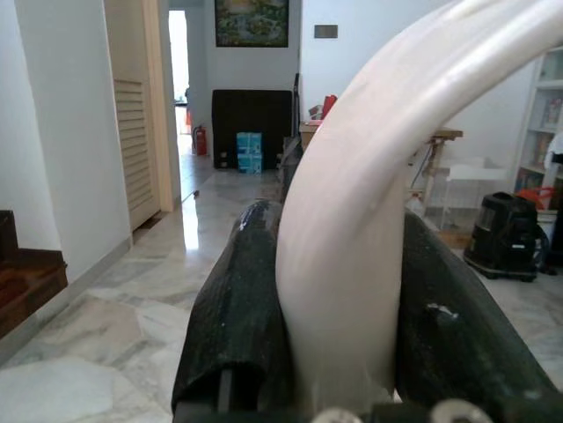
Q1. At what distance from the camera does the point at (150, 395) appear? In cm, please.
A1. About 97.6 cm.

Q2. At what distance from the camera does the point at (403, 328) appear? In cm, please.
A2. About 6.1 cm.

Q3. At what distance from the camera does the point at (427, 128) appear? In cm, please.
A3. About 7.0 cm.

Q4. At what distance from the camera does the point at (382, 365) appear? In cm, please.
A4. About 6.2 cm.

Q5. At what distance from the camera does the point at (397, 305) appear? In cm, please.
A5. About 6.2 cm.

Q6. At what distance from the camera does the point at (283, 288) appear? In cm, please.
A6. About 6.0 cm.

